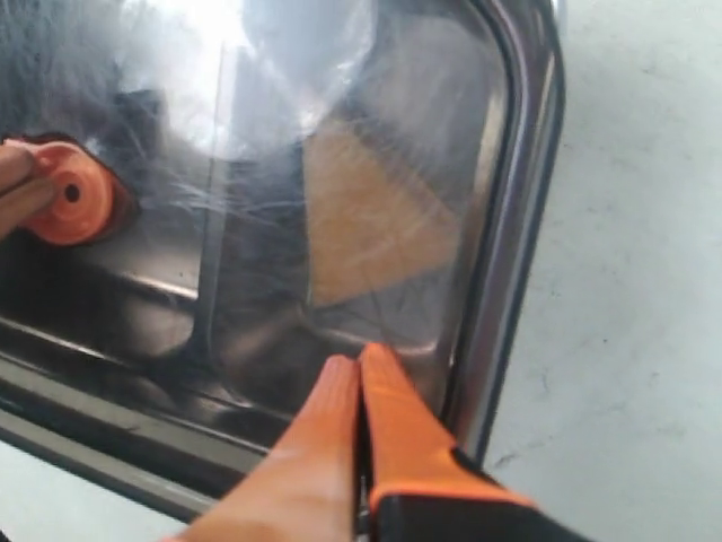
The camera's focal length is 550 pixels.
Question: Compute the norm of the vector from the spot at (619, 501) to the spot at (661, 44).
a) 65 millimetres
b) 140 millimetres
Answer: b)

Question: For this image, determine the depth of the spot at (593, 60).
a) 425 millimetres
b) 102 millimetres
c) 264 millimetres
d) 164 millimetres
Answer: d)

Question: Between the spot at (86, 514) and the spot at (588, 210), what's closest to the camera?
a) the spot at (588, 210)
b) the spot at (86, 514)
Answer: a)

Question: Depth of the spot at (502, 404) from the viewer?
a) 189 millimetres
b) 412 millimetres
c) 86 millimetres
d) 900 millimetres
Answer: a)

